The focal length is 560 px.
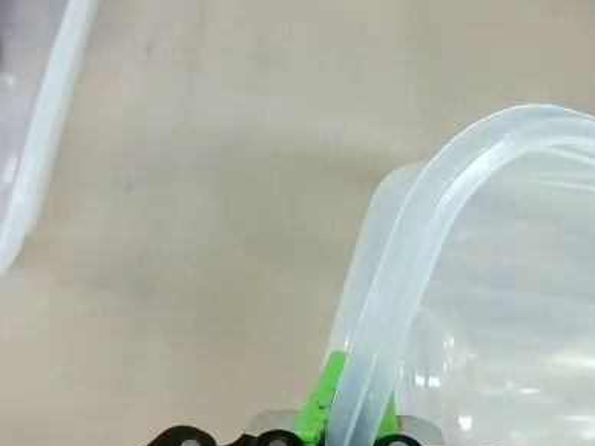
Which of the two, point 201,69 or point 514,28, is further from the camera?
point 514,28

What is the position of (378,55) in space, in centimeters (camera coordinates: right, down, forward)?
(5.5, -11.5, 36.8)

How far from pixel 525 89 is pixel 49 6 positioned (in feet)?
1.133

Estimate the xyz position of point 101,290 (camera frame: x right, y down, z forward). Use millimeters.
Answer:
(-127, 43, 345)

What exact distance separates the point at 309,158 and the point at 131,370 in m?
0.183

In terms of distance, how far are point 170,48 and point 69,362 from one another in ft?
0.714

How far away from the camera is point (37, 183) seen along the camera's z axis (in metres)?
0.336

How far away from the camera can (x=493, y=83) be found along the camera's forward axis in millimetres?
383

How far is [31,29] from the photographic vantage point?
1.085 feet

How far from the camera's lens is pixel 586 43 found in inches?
15.53

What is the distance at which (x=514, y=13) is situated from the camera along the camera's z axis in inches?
15.10

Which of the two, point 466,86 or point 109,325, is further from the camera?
point 466,86

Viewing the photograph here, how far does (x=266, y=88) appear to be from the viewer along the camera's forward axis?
357 mm

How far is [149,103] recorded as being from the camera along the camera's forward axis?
34.6 centimetres

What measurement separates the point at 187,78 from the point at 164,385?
0.663 ft

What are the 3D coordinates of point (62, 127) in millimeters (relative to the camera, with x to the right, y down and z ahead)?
(-153, -63, 337)

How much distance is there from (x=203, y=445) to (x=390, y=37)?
1.077ft

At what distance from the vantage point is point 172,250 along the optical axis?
13.83 inches

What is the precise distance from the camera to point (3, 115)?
0.330 metres

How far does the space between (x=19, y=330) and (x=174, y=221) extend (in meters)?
0.130
